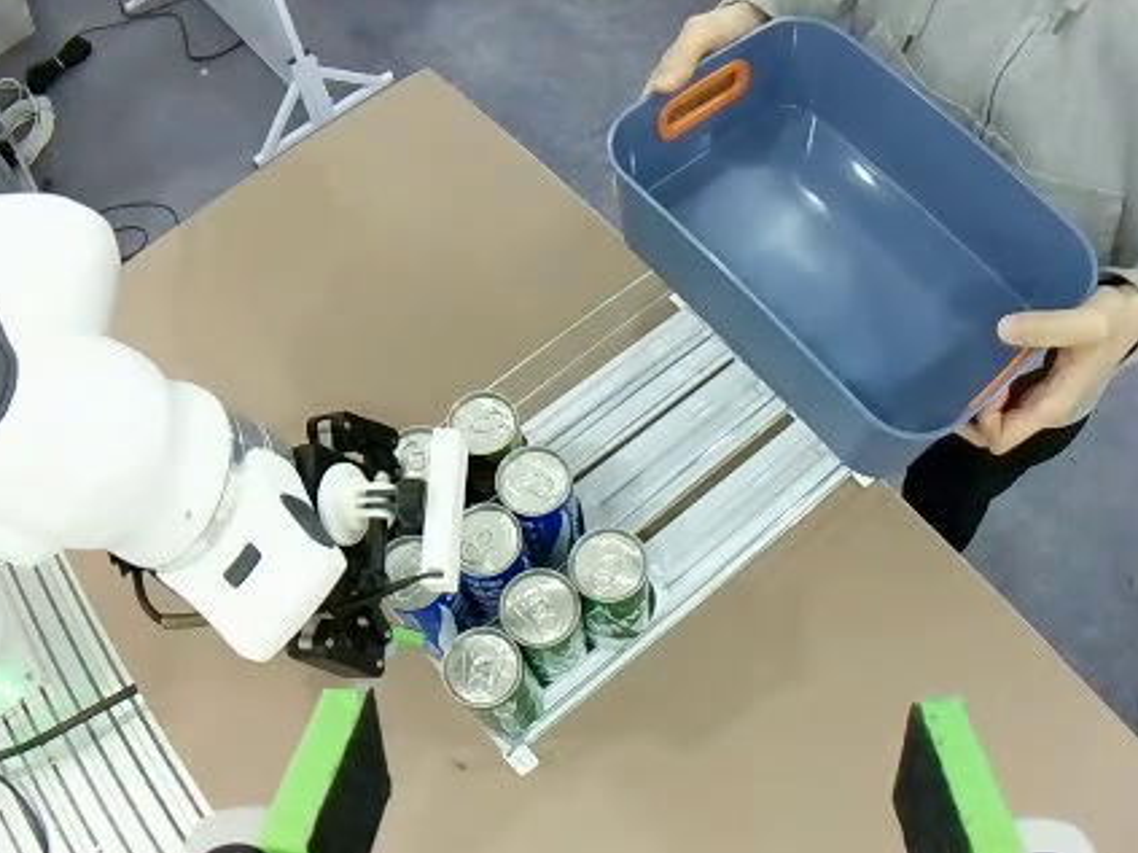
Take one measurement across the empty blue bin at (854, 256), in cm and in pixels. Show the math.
Real span ~ 27.7 cm
Opposite edges: (694, 77), (993, 379)
Apparent span = sqrt((993 - 694)**2 + (379 - 77)**2) = 425 px
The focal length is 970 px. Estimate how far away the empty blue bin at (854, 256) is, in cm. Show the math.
Depth = focal length * real span / apparent span = 970 * 27.7 / 425 = 63.2 cm
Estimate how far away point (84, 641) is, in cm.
88.1
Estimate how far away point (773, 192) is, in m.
0.675
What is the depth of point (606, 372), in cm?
83.5
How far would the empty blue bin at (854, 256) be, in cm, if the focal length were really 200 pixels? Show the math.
Depth = focal length * real span / apparent span = 200 * 27.7 / 425 = 13.0 cm
